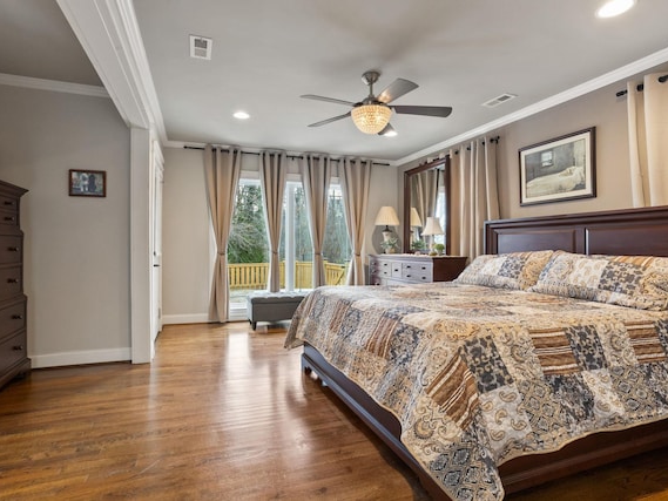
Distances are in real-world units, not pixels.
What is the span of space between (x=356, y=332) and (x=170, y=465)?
1170mm

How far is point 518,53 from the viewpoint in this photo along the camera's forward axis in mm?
2735

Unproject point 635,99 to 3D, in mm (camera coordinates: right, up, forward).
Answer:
(2313, 1161, 2875)

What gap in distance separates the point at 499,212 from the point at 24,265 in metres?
4.63

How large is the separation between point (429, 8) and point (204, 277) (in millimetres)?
4375

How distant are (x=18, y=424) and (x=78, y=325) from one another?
3.99 ft

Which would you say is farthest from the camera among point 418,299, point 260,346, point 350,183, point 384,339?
point 350,183

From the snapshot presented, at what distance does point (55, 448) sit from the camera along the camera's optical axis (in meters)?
2.00

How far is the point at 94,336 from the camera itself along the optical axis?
3.42 m

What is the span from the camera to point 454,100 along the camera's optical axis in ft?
11.8

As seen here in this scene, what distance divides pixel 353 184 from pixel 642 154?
3.74 m

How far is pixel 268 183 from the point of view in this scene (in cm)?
547

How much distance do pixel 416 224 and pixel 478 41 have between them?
3.28 meters

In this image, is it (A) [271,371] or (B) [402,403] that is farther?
(A) [271,371]

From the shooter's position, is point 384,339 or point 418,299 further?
point 418,299

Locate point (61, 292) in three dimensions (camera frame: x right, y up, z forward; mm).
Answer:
(-2405, -373, 3303)

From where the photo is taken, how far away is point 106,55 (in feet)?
7.39

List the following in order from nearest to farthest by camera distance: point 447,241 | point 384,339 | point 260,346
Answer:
point 384,339, point 260,346, point 447,241

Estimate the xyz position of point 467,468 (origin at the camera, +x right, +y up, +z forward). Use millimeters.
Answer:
(470, -766, 1315)

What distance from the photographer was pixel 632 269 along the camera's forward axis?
2.28 m

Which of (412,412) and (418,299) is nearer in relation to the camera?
(412,412)

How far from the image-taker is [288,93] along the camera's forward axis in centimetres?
346

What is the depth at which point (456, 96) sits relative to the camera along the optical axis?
3.52m
